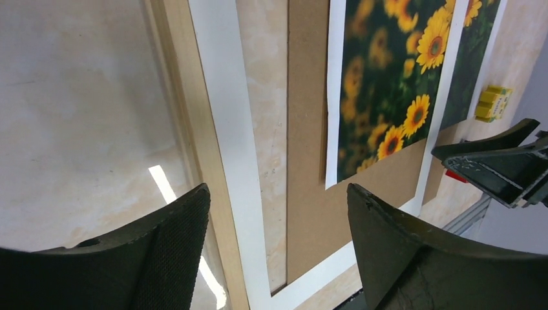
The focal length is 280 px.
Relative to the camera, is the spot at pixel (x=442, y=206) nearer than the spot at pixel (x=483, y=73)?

No.

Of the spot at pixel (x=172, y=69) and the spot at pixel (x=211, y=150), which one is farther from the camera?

The spot at pixel (x=211, y=150).

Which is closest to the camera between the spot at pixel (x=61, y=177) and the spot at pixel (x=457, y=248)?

The spot at pixel (x=457, y=248).

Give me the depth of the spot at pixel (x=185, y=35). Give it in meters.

About 0.150 meters.

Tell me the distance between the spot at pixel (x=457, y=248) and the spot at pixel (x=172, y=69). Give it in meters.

About 0.152 meters.

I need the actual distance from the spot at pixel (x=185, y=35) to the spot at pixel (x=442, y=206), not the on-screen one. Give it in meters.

About 0.524 meters.

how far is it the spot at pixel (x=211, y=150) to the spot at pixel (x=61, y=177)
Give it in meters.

About 0.083 meters.

